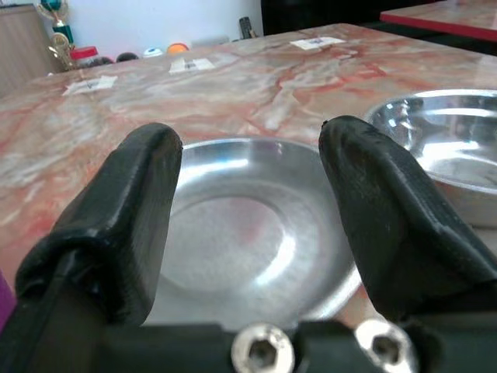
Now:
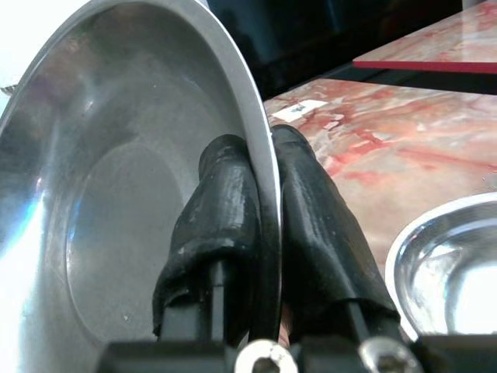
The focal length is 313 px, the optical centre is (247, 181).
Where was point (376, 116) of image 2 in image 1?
[386, 56]
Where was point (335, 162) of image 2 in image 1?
[340, 81]
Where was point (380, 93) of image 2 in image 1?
[396, 41]
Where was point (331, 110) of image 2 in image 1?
[347, 47]
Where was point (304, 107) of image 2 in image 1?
[322, 41]
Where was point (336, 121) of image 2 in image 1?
[349, 55]
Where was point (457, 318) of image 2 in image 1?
hidden
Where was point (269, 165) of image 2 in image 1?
moved
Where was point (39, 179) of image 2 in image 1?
out of view
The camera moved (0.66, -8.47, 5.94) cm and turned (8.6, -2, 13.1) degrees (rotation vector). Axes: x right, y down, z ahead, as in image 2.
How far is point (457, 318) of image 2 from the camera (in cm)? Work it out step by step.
In image 1: hidden, so can't triangulate
Depth ≈ 16.8 cm
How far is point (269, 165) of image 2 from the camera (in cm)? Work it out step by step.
In image 1: it moved, so can't triangulate
Depth ≈ 6.7 cm
